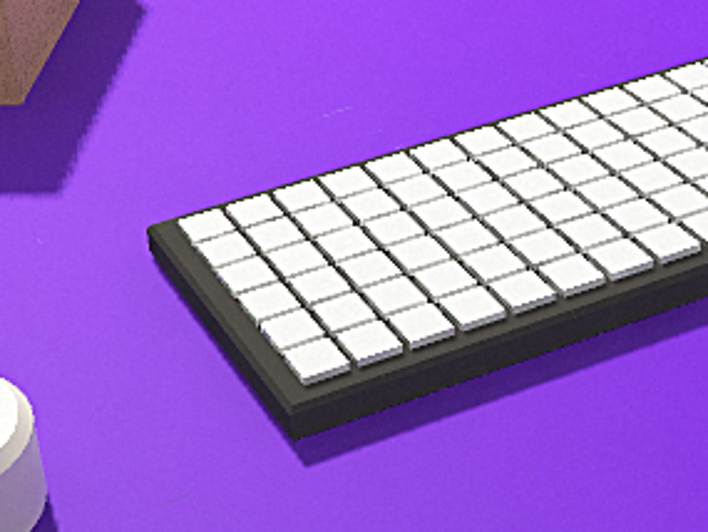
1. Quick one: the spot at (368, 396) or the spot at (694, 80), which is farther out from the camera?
The spot at (694, 80), it's more distant.
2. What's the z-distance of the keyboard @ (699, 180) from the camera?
The camera is 685 millimetres from the keyboard @ (699, 180).
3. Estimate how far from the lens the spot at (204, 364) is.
It's about 636 millimetres away.
